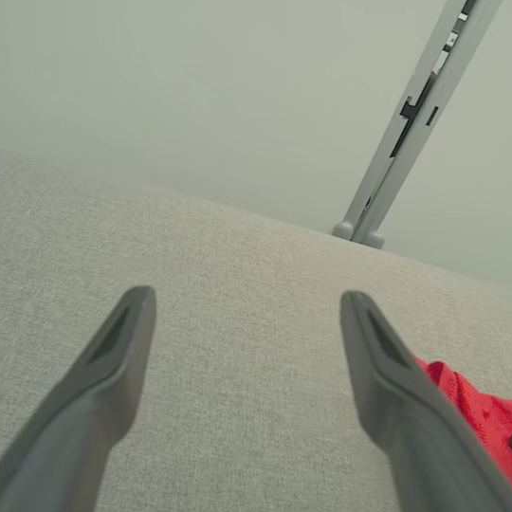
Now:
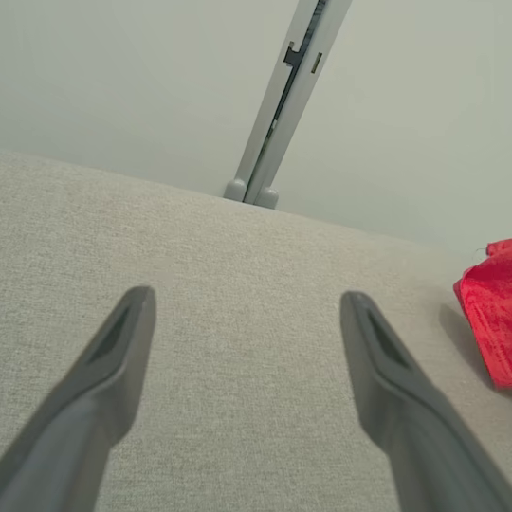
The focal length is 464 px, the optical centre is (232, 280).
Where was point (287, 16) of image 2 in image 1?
[407, 73]
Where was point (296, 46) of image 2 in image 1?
[413, 101]
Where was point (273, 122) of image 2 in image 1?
[386, 171]
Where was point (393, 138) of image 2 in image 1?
[506, 189]
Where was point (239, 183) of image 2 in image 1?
[347, 225]
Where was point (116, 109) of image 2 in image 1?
[240, 154]
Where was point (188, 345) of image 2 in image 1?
[322, 363]
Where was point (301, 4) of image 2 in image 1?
[422, 62]
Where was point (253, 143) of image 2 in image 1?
[364, 189]
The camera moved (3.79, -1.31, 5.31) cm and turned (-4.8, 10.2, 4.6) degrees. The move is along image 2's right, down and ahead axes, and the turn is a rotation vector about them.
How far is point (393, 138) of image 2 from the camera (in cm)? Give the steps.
Match in image 1: (506, 189)
Lens distortion: small
With the camera's turn undone = (506, 189) rotated by (4.8, -10.2, -4.6) degrees = (400, 140)
Shift in x = 400 - 393 = 7 px, too small to triangulate
Depth ~ 90.1 cm
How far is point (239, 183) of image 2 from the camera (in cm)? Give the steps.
Match in image 1: (347, 225)
Lens distortion: small
With the camera's turn undone = (347, 225) rotated by (4.8, -10.2, -4.6) degrees = (257, 181)
Shift in x = 257 - 239 = 18 px
Pixels from centre = 257 - 232 = 25 px
Depth = (focal length * move right - pixels from centre * move ahead) / shift = (464 * 3.79 - 25 * 5.31) / 18 = (1758.56 - 132.75) / 18 = 1625.81 / 18 = 90.3 cm
